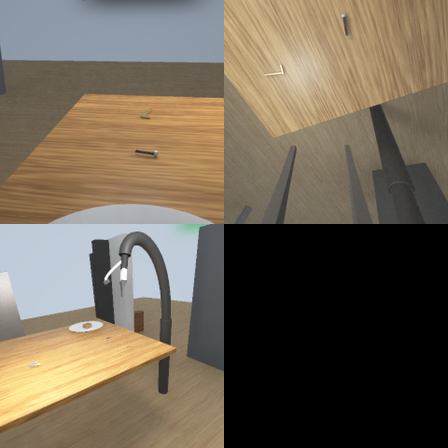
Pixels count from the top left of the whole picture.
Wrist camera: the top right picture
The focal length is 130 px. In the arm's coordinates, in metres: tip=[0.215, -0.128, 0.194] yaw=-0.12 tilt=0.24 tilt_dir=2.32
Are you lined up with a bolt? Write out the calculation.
Bolt: pixel (344, 24)
Going straight down, the gripper lands at: (343, 75)
Offset right in the image: about -0.001 m
Offset up in the image: about 0.107 m
Image right, in the arm's axes = (cos(yaw), sin(yaw)) = (cos(-0.12), sin(-0.12)) = (0.993, -0.120)
Image up, in the arm's axes = (-sin(yaw), cos(yaw)) = (0.120, 0.993)
Move = offset right * image right + offset up * image up = -0.001 * (0.993, -0.120) + 0.107 * (0.120, 0.993) = (0.012, 0.106) m
Target = tip + move = (0.215, -0.128) + (0.012, 0.106) = (0.227, -0.022) m
Distance to move = sqrt(0.012^2 + 0.106^2) = 0.107 m
Lined up (within 0.02 m)? 0.107 >= 0.02, so no
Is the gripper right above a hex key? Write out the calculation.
Hex key: pixel (276, 72)
Going straight down, the gripper lands at: (343, 75)
Offset right in the image: about -0.178 m
Offset up in the image: about 0.001 m
Image right, in the arm's axes = (cos(yaw), sin(yaw)) = (cos(-0.12), sin(-0.12)) = (0.993, -0.120)
Image up, in the arm's axes = (-sin(yaw), cos(yaw)) = (0.120, 0.993)
Move = offset right * image right + offset up * image up = -0.178 * (0.993, -0.120) + 0.001 * (0.120, 0.993) = (-0.177, 0.022) m
Target = tip + move = (0.215, -0.128) + (-0.177, 0.022) = (0.038, -0.106) m
Distance to move = sqrt((-0.177)^2 + 0.022^2) = 0.178 m
Lined up (within 0.02 m)? 0.178 >= 0.02, so no
